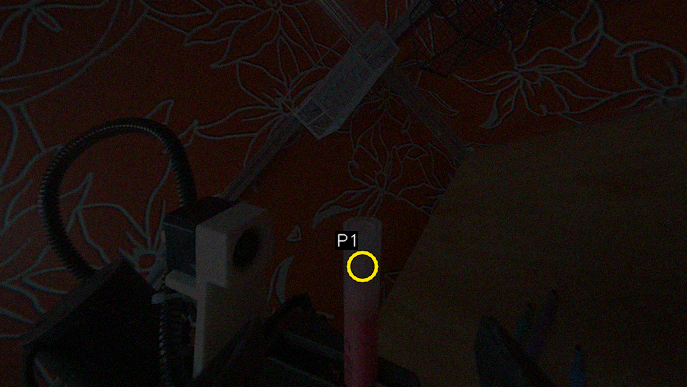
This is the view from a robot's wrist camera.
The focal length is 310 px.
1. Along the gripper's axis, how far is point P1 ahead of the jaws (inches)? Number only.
1.2
